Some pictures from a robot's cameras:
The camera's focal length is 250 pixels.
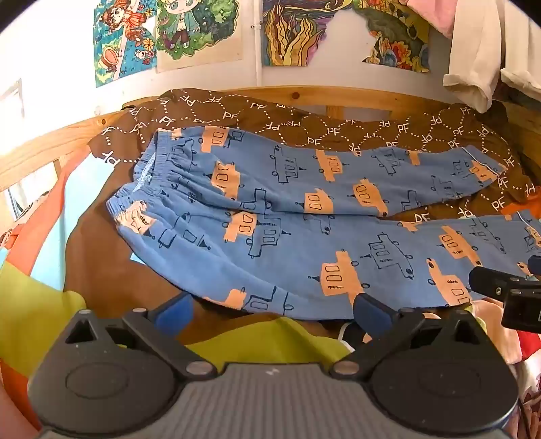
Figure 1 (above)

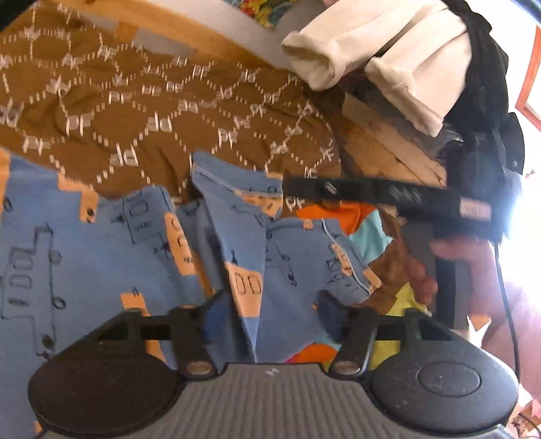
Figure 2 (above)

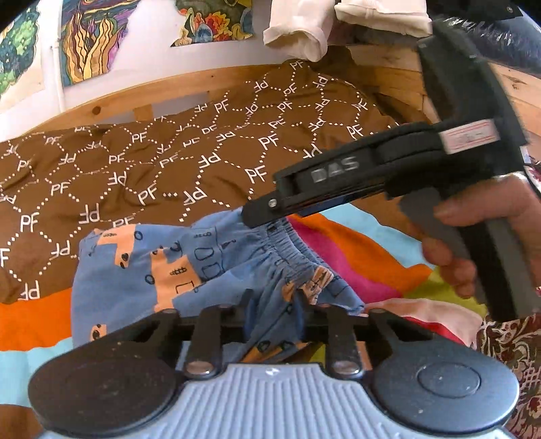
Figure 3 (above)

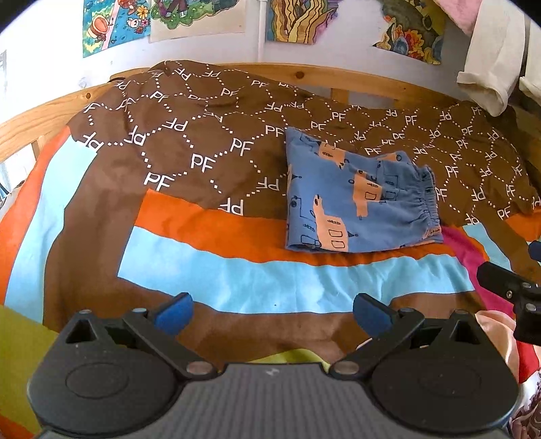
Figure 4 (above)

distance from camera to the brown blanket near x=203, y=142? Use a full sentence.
The distance between the lens and the brown blanket near x=203, y=142 is 318 mm.

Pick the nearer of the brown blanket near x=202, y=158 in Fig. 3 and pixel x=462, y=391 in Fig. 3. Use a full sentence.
From the camera's viewpoint, the closer of the brown blanket near x=202, y=158 in Fig. 3 and pixel x=462, y=391 in Fig. 3 is pixel x=462, y=391 in Fig. 3.

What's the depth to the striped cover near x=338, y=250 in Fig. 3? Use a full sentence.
The striped cover near x=338, y=250 in Fig. 3 lies at roughly 230 mm from the camera.

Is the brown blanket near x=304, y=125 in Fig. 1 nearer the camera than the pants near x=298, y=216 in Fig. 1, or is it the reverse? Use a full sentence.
Checking the brown blanket near x=304, y=125 in Fig. 1 against the pants near x=298, y=216 in Fig. 1, the one with less depth is the pants.

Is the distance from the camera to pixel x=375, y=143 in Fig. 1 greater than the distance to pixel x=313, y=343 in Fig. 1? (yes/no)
yes

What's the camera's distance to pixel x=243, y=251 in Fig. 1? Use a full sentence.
In camera coordinates, pixel x=243, y=251 in Fig. 1 has a depth of 291 mm.

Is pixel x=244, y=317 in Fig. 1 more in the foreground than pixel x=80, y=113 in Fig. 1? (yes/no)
yes

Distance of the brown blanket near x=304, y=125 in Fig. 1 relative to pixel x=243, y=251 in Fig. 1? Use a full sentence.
The straight-line distance between pixel x=243, y=251 in Fig. 1 and the brown blanket near x=304, y=125 in Fig. 1 is 394 mm.

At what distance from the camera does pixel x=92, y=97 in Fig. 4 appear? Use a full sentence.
The distance between the lens and pixel x=92, y=97 in Fig. 4 is 364 mm.

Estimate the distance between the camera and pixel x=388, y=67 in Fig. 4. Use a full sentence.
In camera coordinates, pixel x=388, y=67 in Fig. 4 has a depth of 539 mm.

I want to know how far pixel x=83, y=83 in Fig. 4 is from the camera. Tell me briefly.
Pixel x=83, y=83 in Fig. 4 sits 498 mm from the camera.

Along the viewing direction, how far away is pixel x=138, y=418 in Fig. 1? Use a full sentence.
The distance between the lens and pixel x=138, y=418 in Fig. 1 is 37 mm.

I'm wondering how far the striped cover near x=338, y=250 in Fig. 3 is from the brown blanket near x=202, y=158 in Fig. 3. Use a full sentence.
The distance separating the brown blanket near x=202, y=158 in Fig. 3 and the striped cover near x=338, y=250 in Fig. 3 is roughly 235 mm.

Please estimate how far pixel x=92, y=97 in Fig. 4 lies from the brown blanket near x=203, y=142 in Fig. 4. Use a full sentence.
From pixel x=92, y=97 in Fig. 4 to the brown blanket near x=203, y=142 in Fig. 4 it is 332 mm.

